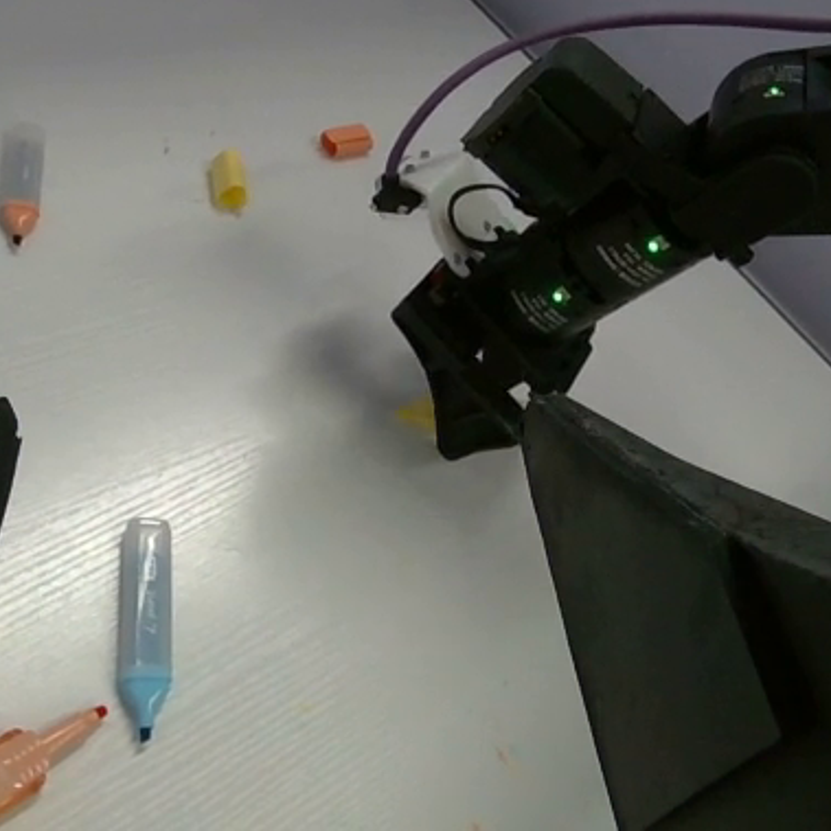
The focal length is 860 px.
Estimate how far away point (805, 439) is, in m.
0.668
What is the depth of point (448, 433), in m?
0.505
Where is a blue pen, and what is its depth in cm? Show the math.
Location: (145, 573)
Opposite edges: (145, 518), (145, 742)
Span in pixels = 742 - 518 = 224 px
Physical span ≈ 10.0 cm
Distance = focal length · physical span / span in pixels = 860 · 10.0 / 224 = 38.4 cm
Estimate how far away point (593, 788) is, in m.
0.438
